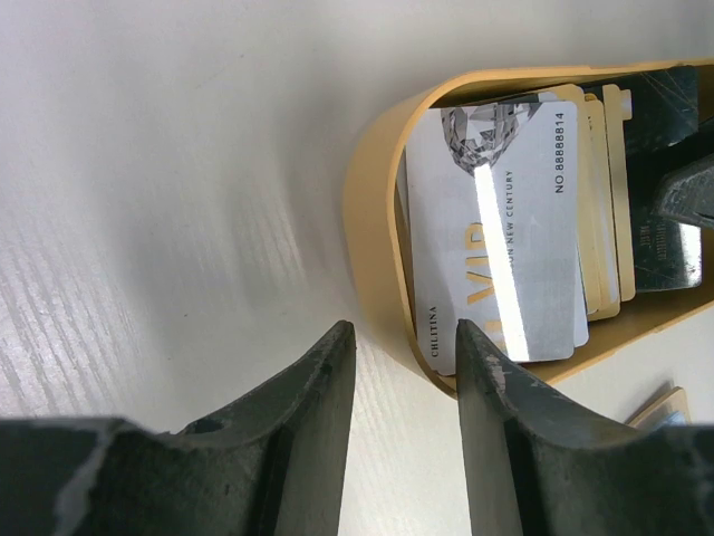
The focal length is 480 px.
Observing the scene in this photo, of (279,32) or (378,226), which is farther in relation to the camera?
(279,32)

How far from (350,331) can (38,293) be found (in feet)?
0.27

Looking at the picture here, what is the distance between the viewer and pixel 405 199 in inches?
5.84

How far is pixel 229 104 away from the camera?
148mm

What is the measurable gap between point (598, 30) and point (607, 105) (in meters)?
0.07

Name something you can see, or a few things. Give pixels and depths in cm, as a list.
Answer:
- credit cards (499, 223): 14.9 cm

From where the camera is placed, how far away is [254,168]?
15.3 cm

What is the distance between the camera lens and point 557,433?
0.204ft

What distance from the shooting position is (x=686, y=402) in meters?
0.26

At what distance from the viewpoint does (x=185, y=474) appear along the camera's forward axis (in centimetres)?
4.4

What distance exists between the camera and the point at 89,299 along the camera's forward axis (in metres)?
0.14

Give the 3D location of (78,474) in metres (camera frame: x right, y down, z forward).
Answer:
(-0.018, 0.013, 0.033)

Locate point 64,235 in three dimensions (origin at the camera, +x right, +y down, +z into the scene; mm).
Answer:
(-77, -9, 136)

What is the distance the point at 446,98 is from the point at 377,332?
0.08m

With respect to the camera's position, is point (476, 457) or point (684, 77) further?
point (684, 77)

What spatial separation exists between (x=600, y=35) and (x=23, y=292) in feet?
0.77

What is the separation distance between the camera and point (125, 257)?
0.467 feet

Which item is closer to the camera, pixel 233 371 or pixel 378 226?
pixel 378 226
